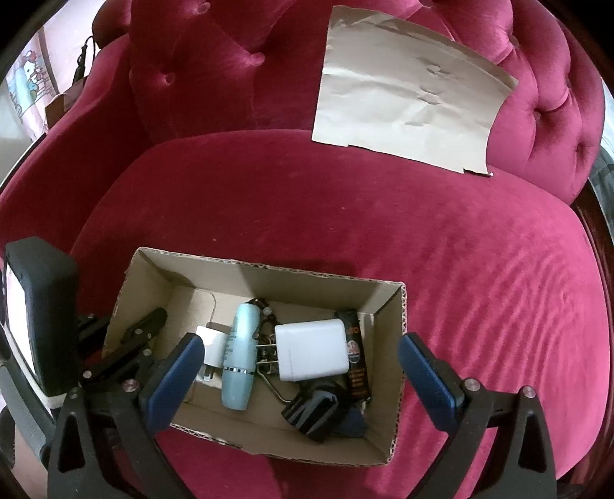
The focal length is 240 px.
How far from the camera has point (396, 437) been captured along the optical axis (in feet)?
0.321

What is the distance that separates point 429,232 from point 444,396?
0.704 feet

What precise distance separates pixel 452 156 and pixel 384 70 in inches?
6.65

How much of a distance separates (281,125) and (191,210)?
22.5cm

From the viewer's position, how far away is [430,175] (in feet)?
0.917

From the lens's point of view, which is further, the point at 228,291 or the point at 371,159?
the point at 371,159

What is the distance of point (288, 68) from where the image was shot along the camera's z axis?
271 mm

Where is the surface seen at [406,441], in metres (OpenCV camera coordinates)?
(0.089, 0.152, 0.146)

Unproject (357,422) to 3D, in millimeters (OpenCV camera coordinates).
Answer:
(43, 123, 151)

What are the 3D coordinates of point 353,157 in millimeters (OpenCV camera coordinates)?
(70, -151, 298)

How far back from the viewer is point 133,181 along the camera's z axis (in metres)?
0.316

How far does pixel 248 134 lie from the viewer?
347 mm

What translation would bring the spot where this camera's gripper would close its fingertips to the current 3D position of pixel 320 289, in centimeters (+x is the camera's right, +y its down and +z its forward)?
(1.1, -2.0, 3.9)

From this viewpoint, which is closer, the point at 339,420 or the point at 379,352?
the point at 339,420

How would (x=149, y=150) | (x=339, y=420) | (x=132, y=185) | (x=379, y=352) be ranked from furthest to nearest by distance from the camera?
1. (x=149, y=150)
2. (x=132, y=185)
3. (x=379, y=352)
4. (x=339, y=420)

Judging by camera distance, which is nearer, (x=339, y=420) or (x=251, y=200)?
(x=339, y=420)

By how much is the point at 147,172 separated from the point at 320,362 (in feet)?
1.325

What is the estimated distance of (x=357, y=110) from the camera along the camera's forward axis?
0.291m

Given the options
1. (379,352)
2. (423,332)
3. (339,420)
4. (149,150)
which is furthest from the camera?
(149,150)

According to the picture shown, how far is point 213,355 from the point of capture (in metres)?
0.164

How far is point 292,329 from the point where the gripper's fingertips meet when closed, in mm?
34

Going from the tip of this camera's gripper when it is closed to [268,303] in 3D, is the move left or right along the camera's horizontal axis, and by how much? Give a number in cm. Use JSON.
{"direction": "left", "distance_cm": 3.2}

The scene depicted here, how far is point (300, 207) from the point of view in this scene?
0.259 meters

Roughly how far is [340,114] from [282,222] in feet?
0.665

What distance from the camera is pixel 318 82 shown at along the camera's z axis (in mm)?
281

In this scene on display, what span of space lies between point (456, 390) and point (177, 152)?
0.466 meters

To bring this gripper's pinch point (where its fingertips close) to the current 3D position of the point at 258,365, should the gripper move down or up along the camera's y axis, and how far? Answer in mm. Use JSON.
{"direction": "down", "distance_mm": 43}
